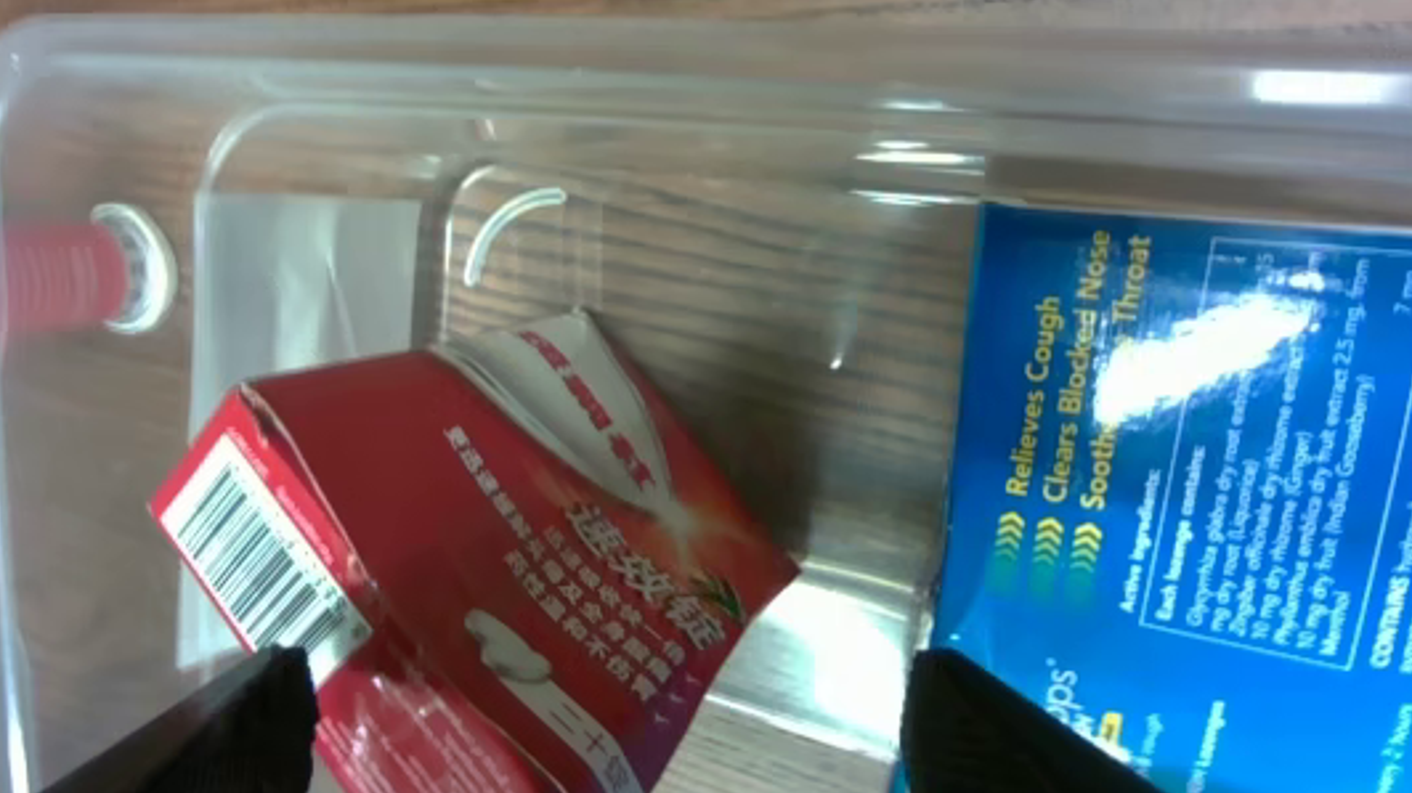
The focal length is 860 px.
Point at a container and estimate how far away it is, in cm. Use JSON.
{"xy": [418, 181], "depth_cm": 19.9}
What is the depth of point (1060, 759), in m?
0.066
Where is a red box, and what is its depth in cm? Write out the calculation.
Location: (452, 515)
Edges: (322, 369), (651, 782)
Span in the image = sqrt((651 - 322)^2 + (782 - 369)^2) = 528 px
Real span ≈ 6.8 cm
Depth = focal length * real span / span in the image = 860 * 6.8 / 528 = 11.1 cm
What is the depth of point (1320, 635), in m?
0.113
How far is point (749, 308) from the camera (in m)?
0.173
